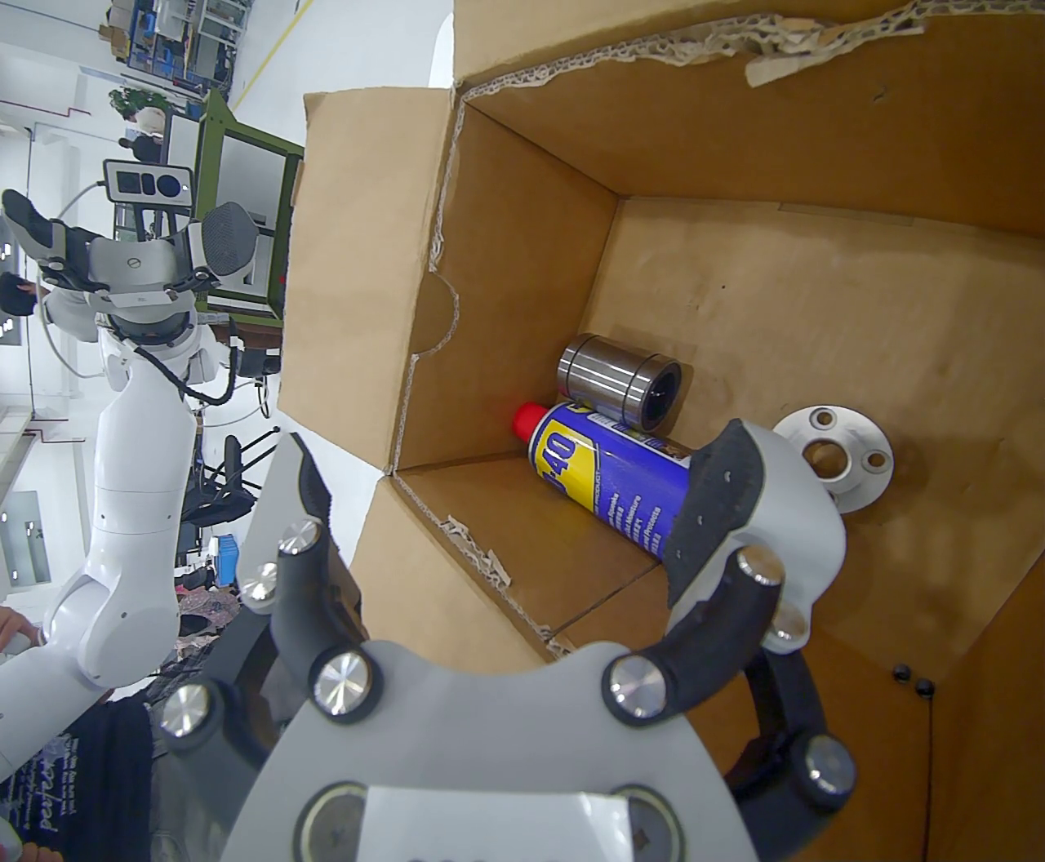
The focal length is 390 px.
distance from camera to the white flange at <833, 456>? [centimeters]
20.0 centimeters.
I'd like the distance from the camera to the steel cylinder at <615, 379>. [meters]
0.249 meters.
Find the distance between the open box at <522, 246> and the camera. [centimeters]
25.4 centimeters.
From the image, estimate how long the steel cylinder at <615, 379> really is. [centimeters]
8.5 centimeters.
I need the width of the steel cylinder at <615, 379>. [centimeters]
4.8 centimeters.
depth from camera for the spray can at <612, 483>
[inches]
9.4 inches.
